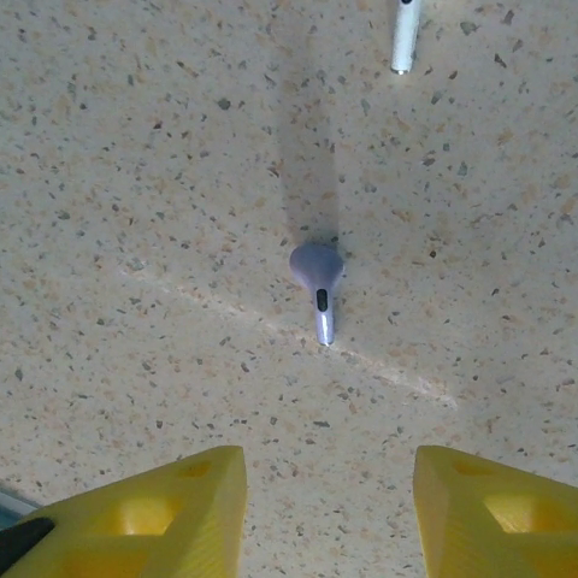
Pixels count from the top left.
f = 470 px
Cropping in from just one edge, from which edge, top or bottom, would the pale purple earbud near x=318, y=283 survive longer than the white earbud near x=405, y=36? top
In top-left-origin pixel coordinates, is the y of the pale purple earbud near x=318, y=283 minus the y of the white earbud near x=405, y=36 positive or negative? positive
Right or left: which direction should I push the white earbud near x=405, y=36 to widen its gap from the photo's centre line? right
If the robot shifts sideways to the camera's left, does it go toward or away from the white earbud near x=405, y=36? away from
